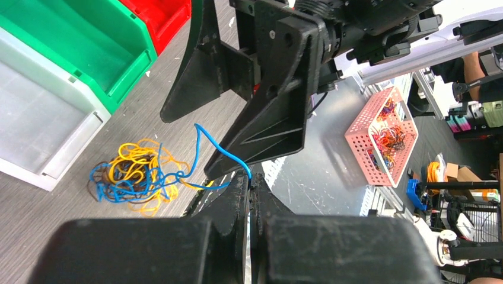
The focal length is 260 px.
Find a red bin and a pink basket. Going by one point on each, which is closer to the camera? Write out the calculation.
Red bin: at (165, 14), depth ≈ 45.6 cm
Pink basket: at (359, 134), depth ≈ 71.5 cm
Comparison: 45.6 < 71.5
Closer: red bin
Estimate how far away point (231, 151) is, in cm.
18.4
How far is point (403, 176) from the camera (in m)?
2.847
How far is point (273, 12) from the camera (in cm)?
16.5
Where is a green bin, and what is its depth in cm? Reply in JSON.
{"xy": [88, 34], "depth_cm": 37.7}
